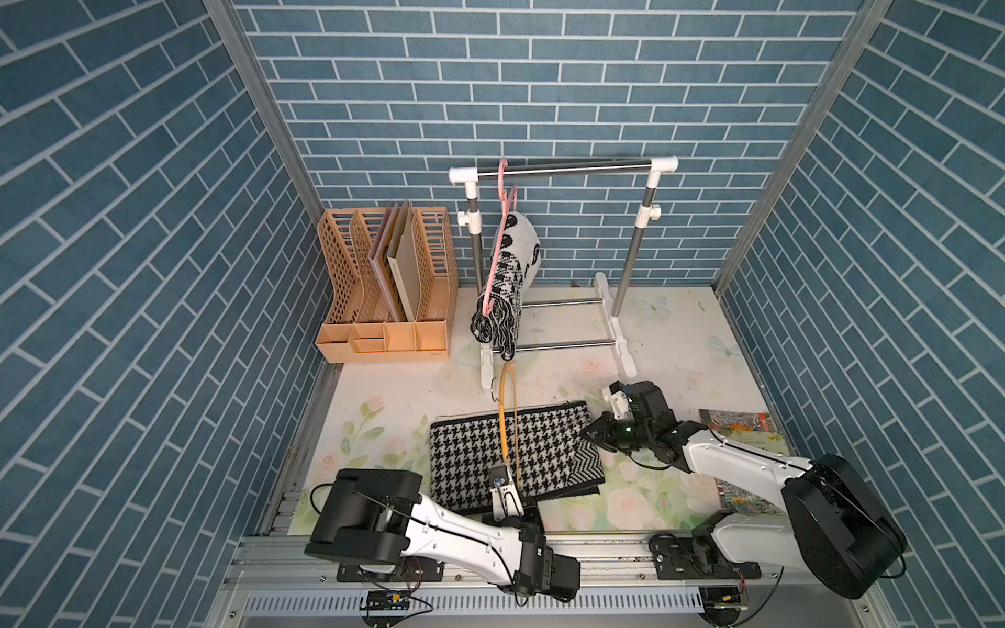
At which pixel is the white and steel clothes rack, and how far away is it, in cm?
(471, 222), 79.8 cm
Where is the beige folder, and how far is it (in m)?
(404, 267), 0.892 m
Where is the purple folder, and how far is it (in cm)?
(387, 217), 95.9 cm
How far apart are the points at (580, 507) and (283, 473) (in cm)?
69.0
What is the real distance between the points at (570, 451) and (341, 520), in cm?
51.6
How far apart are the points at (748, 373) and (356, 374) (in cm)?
105.3
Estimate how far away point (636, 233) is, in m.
0.869
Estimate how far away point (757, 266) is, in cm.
108.8
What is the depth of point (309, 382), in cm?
102.6
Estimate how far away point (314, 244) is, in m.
1.057
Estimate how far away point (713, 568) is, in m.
0.670
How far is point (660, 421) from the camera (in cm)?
69.8
